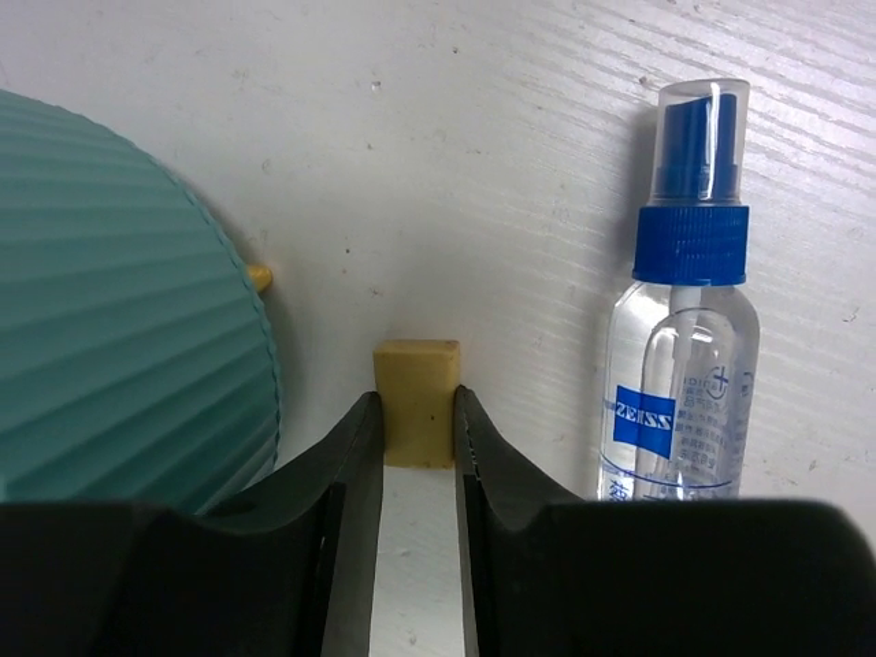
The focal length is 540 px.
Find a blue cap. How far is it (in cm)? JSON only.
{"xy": [691, 238], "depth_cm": 10.9}
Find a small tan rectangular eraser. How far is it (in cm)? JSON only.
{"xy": [415, 370], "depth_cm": 14.2}
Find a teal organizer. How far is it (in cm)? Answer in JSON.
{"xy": [141, 368], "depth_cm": 8.7}
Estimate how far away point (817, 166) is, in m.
0.124
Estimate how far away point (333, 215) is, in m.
0.146
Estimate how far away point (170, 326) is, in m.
0.096
